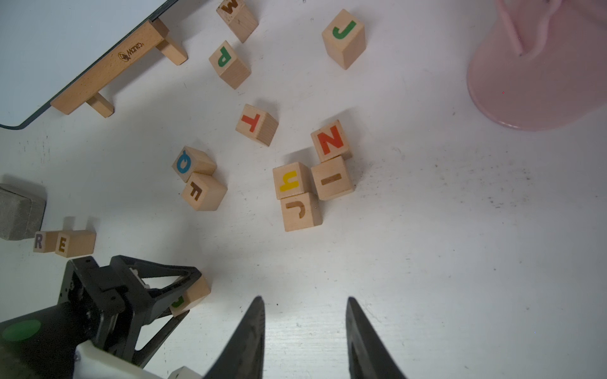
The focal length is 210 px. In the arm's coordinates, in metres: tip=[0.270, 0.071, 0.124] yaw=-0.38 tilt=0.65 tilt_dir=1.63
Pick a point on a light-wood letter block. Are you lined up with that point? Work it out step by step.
Light-wood letter block: at (332, 175)
Spot straight below the gripper: (344, 259)
Gap right in the image ~ -0.006 m
Gap up in the image ~ 0.073 m
Image right, in the arm's axes = (cos(yaw), sin(yaw)) = (cos(-0.38), sin(-0.38)) = (0.929, -0.371)
Image up, in the arm's axes = (-sin(yaw), cos(yaw)) = (0.371, 0.929)
Move = gap right * image right + gap up * image up = -0.006 * (0.929, -0.371) + 0.073 * (0.371, 0.929) = (0.022, 0.070) m
Target = tip + move = (0.270, 0.071) + (0.022, 0.070) = (0.292, 0.141) m
Distance to move = sqrt(0.022**2 + 0.070**2) = 0.073 m
Lined up (within 0.02 m)? 0.073 >= 0.02, so no
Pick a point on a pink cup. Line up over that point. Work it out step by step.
Pink cup: at (525, 88)
Spot straight below the gripper: (344, 259)
Gap right in the image ~ 0.146 m
Gap up in the image ~ 0.134 m
Image right, in the arm's axes = (cos(yaw), sin(yaw)) = (cos(-0.38), sin(-0.38)) = (0.929, -0.371)
Image up, in the arm's axes = (-sin(yaw), cos(yaw)) = (0.371, 0.929)
Move = gap right * image right + gap up * image up = 0.146 * (0.929, -0.371) + 0.134 * (0.371, 0.929) = (0.185, 0.070) m
Target = tip + move = (0.270, 0.071) + (0.185, 0.070) = (0.455, 0.141) m
Distance to move = sqrt(0.185**2 + 0.070**2) = 0.198 m
Already lined up (within 0.02 m)? 0.198 >= 0.02, so no
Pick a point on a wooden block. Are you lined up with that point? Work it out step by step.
Wooden block: at (344, 40)
Spot straight below the gripper: (344, 259)
Gap right in the image ~ 0.007 m
Gap up in the image ~ 0.191 m
Image right, in the arm's axes = (cos(yaw), sin(yaw)) = (cos(-0.38), sin(-0.38)) = (0.929, -0.371)
Image up, in the arm's axes = (-sin(yaw), cos(yaw)) = (0.371, 0.929)
Move = gap right * image right + gap up * image up = 0.007 * (0.929, -0.371) + 0.191 * (0.371, 0.929) = (0.077, 0.175) m
Target = tip + move = (0.270, 0.071) + (0.077, 0.175) = (0.347, 0.246) m
Distance to move = sqrt(0.077**2 + 0.175**2) = 0.191 m
Lined up (within 0.02 m)? 0.191 >= 0.02, so no
